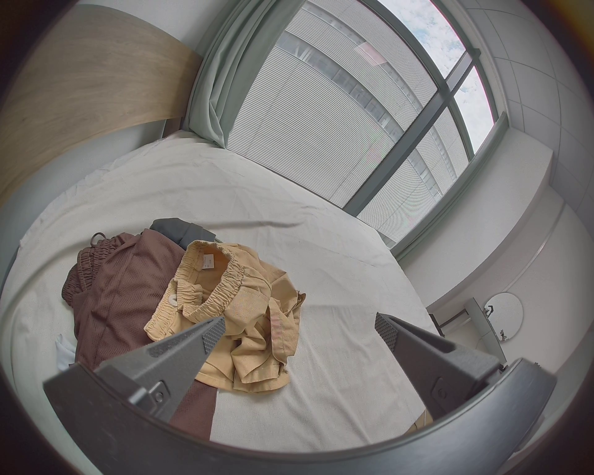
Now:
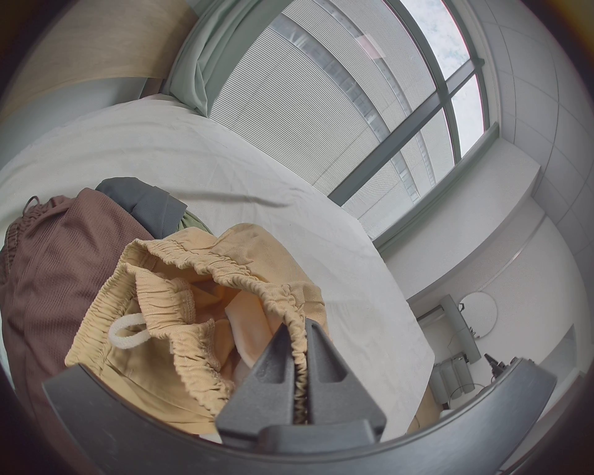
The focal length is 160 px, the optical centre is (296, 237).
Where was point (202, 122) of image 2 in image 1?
[221, 155]
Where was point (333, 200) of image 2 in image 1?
[348, 211]
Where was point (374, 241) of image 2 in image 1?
[395, 246]
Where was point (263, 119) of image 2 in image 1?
[274, 144]
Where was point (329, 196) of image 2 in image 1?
[344, 206]
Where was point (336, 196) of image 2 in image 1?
[351, 207]
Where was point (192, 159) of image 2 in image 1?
[216, 193]
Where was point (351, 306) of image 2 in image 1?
[354, 311]
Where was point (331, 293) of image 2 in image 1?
[333, 298]
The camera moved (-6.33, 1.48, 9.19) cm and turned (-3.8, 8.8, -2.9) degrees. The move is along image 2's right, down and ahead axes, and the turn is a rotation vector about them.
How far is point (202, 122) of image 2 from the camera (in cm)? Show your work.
In image 1: (221, 155)
Lens distortion: too large to triangulate
Estimated depth ≈ 61.8 cm
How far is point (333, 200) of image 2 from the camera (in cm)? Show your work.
In image 1: (348, 211)
Lens distortion: small
Corrected for the turn = (348, 211) rotated by (3.8, -8.8, 2.9) degrees = (324, 203)
Parallax in x = 324 - 333 = -9 px, too small to triangulate
Estimated depth ≈ 151.6 cm
